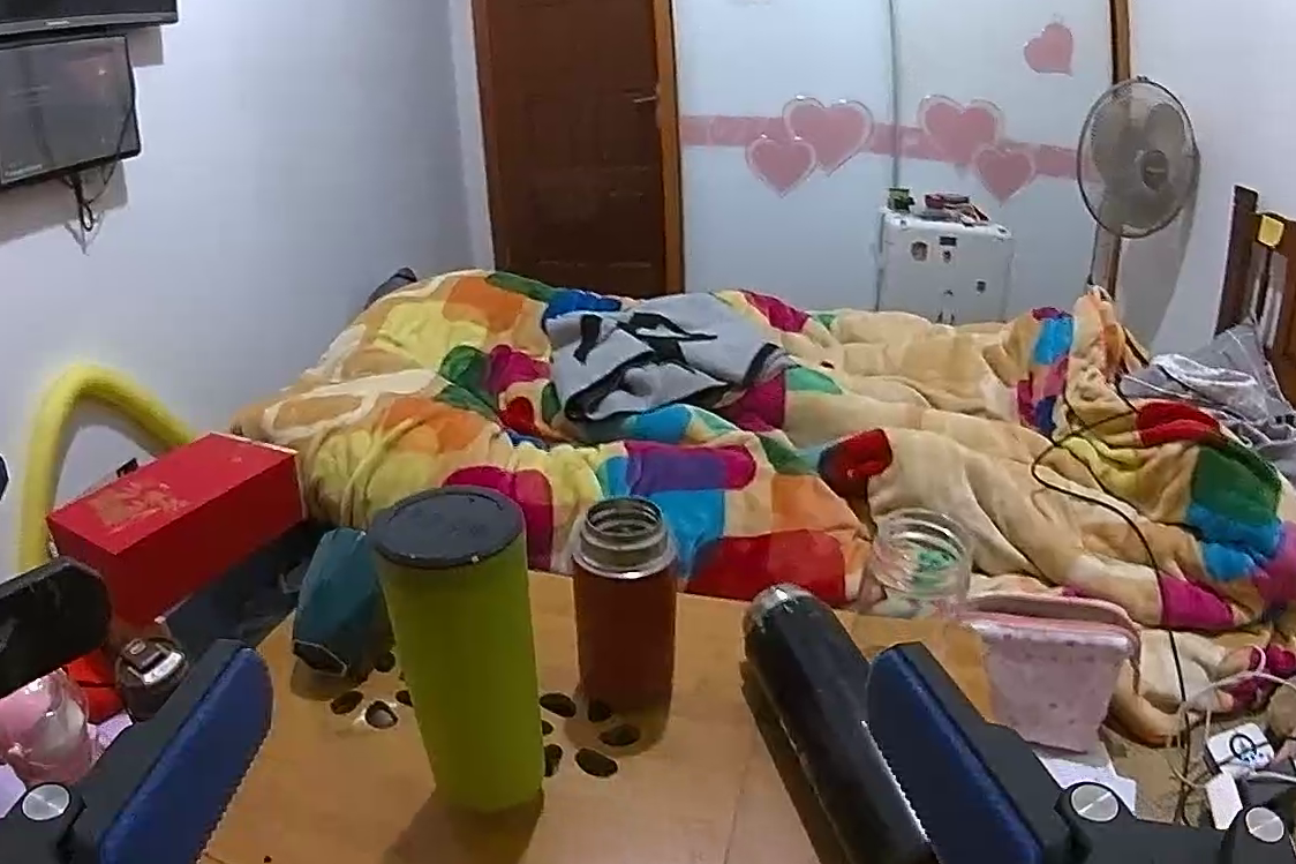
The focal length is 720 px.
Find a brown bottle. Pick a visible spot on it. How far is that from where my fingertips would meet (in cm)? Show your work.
Where the fingertips would meet: pixel (568, 649), depth ≈ 12.9 cm
Brown bottle: pixel (624, 603), depth ≈ 38.3 cm
Ahead = object depth - fingertip depth = 38.3 - 12.9 = 25.4 cm
Right of the fingertips ≈ 3.3 cm
Down from the fingertips ≈ 4.6 cm
Distance = √(ahead² + right² + down²) = √(25.4² + 3.3² + 4.6²) = 26.0 cm
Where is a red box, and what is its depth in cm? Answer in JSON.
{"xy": [176, 518], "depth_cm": 64.2}
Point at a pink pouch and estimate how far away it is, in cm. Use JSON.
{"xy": [1052, 668], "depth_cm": 49.6}
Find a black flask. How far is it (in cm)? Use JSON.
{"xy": [831, 736], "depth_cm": 33.0}
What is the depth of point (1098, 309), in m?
0.836
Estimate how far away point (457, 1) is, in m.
2.618
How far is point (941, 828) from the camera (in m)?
0.082
